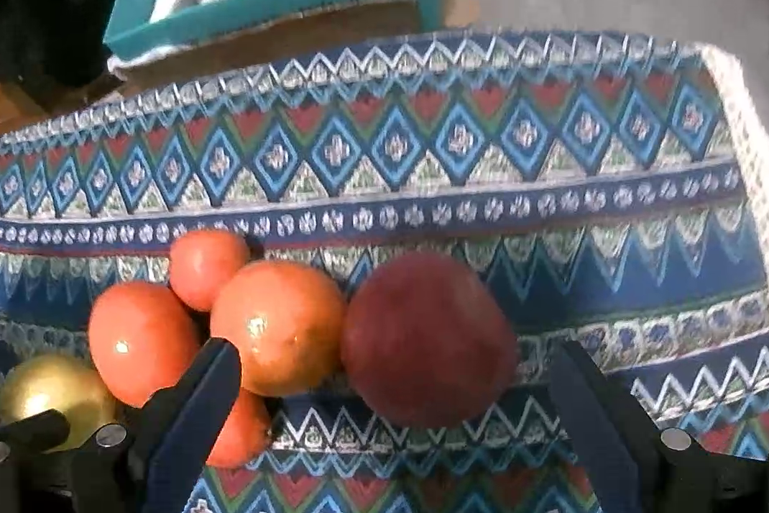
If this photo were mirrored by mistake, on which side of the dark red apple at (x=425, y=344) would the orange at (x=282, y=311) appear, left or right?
right
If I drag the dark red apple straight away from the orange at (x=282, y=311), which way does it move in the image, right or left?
right
